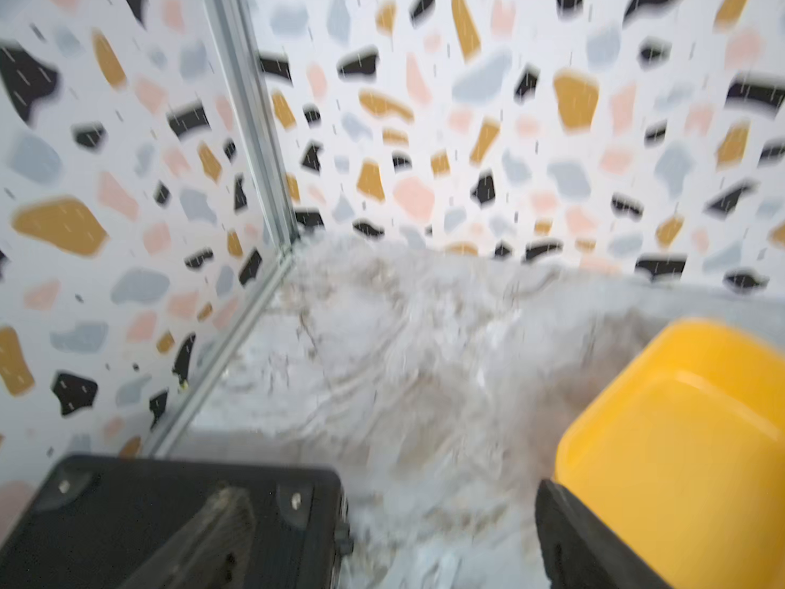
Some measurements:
**Question:** Pulling the flat black case located at (x=165, y=521) toward the side edge of the photo it's closest to: right or left?
**Answer:** left

**Question:** Suppose the flat black case located at (x=165, y=521) gets bumped leftward in the photo. Does that move it toward the centre?
**Answer:** no

